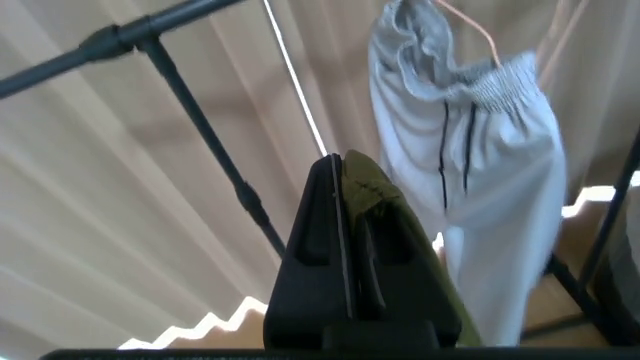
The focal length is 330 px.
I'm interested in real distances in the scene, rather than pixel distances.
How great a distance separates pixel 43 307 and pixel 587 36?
61.76 inches

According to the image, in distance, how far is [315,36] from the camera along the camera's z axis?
0.577m

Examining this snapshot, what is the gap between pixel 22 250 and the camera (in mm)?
799

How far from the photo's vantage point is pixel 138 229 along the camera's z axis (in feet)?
2.698

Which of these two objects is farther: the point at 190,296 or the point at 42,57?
the point at 190,296

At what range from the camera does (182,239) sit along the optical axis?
2.852 ft

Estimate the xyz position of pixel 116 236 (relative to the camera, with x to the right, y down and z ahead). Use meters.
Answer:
(-0.512, 0.149, 0.821)

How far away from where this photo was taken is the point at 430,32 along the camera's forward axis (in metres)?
0.337

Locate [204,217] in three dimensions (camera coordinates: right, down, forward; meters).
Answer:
(-0.288, 0.100, 0.827)

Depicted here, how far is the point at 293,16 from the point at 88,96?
0.401 meters

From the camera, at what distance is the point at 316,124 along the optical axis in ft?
2.243

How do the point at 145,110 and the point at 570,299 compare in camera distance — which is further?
the point at 570,299

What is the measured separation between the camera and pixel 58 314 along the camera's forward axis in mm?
1011

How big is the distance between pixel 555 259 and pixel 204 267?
107.7cm

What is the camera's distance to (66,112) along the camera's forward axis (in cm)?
60.2

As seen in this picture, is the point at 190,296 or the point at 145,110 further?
the point at 190,296

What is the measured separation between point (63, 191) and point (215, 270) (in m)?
0.445

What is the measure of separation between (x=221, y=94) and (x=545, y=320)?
1.049 metres

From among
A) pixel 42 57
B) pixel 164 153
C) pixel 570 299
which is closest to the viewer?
pixel 42 57

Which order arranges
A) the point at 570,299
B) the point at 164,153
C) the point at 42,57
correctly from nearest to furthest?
the point at 42,57
the point at 164,153
the point at 570,299

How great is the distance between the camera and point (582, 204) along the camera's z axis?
1.004m

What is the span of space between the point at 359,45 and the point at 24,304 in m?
1.188

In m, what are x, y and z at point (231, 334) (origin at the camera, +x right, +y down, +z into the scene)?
(-0.317, 0.577, 1.189)
